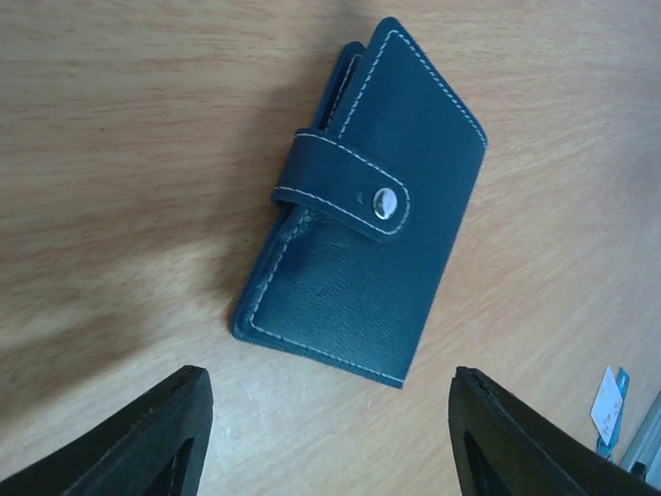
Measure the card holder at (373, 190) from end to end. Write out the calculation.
Actual size ≈ 10.3 cm
Endpoints: (313, 357), (422, 51)
Size in the image = √((422 − 313)² + (357 − 51)²) = 325 px
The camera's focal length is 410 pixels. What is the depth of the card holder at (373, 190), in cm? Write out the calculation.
Distance from the camera = focal length × actual size ÷ size in the image = 410 × 10.3 ÷ 325 = 13.0 cm
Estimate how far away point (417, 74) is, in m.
0.130
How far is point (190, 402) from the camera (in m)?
0.088
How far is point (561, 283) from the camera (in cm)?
28.4
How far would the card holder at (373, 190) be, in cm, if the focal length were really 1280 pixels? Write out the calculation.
Distance from the camera = focal length × actual size ÷ size in the image = 1280 × 10.3 ÷ 325 = 40.6 cm
